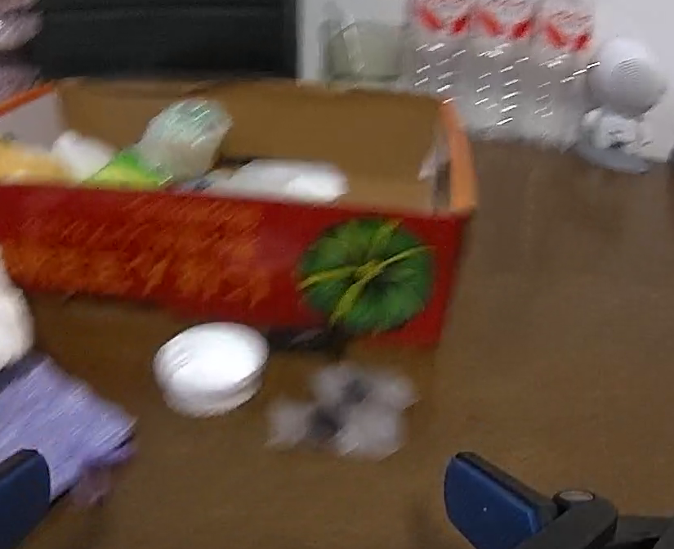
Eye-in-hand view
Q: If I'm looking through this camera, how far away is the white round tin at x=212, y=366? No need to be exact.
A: 24 centimeters
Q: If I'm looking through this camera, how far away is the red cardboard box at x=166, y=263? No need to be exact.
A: 27 centimeters
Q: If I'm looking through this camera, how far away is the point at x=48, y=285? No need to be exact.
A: 29 centimeters
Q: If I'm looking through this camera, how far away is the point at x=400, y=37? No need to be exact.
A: 58 centimeters
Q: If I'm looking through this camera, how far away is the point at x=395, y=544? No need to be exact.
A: 18 centimeters
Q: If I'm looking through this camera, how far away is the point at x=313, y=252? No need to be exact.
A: 26 centimeters
